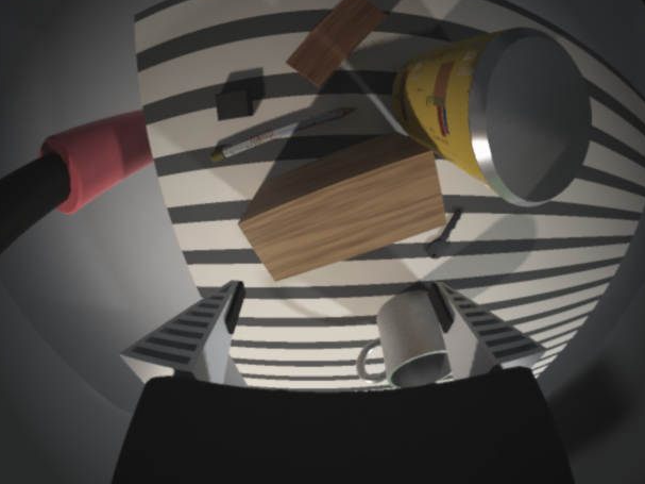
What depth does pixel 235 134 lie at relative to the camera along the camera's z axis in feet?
0.552

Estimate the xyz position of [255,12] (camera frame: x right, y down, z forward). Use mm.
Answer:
(-44, -157, 119)

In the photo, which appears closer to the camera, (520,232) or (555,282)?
(520,232)

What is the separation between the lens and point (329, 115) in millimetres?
156

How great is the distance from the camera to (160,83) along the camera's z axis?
0.461ft

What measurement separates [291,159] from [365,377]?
0.729ft

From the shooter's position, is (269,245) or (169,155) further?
(169,155)

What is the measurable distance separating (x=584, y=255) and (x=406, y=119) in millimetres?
362

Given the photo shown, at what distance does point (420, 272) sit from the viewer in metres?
0.238

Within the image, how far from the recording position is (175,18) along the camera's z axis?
113 mm

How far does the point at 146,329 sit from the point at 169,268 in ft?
2.506

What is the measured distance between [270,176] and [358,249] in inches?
3.64

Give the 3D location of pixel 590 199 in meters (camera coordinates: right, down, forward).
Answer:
(0.332, -0.054, 0.185)

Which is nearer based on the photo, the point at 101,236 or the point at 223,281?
the point at 223,281

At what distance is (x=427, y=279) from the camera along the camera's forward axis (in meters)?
0.243

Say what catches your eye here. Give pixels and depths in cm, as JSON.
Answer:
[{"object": "pencil", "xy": [281, 131], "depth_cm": 16.2}, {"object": "can", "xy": [501, 111], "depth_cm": 6.1}, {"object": "key", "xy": [441, 243], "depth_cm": 21.6}, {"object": "block", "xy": [344, 205], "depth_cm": 12.8}, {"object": "mug", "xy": [407, 341], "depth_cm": 20.5}]

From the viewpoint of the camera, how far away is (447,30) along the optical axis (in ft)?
0.401

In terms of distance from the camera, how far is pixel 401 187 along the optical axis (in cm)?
12.2
